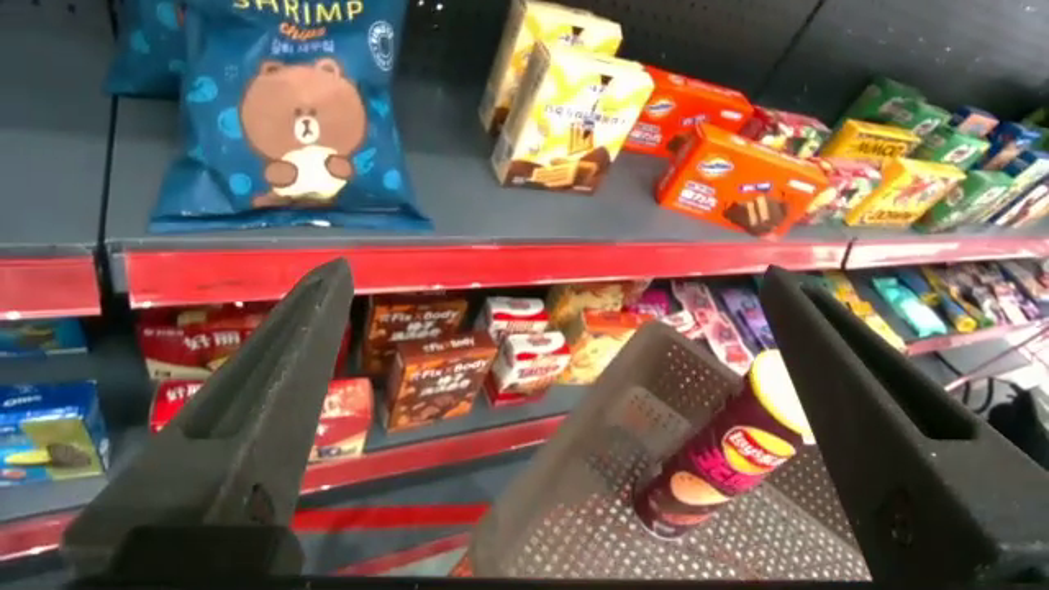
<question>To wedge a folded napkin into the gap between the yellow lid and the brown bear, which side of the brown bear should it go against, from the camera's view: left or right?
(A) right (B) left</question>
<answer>A</answer>
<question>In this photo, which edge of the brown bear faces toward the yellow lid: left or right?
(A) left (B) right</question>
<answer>B</answer>
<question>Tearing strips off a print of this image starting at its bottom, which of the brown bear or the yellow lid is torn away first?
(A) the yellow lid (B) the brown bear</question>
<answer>A</answer>
